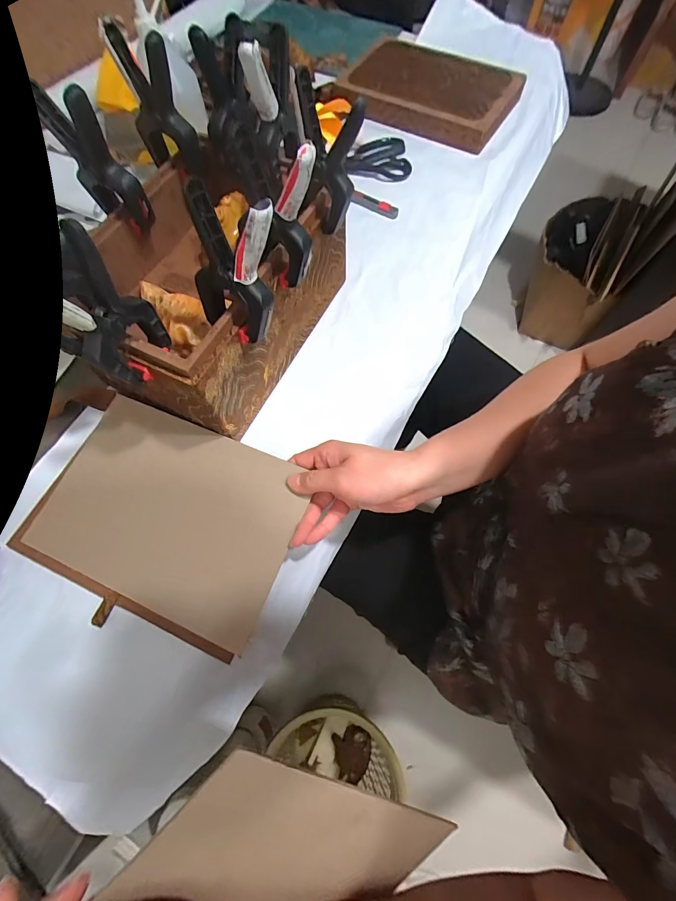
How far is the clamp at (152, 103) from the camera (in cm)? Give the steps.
Edge pixels: (107, 18), (161, 166)
True span ≈ 14.8 cm
Apparent span = √((161 - 107)² + (166 - 18)²) = 158 px
Focal length ≈ 370 px
Distance from the camera = focal length · true span / apparent span = 370 · 14.8 / 158 = 34.7 cm
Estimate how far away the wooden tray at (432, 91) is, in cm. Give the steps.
Edge pixels: (353, 68), (505, 118)
True span ≈ 26.4 cm
Apparent span = √((505 - 353)² + (118 - 68)²) = 160 px
Distance from the camera = focal length · true span / apparent span = 370 · 26.4 / 160 = 61.0 cm
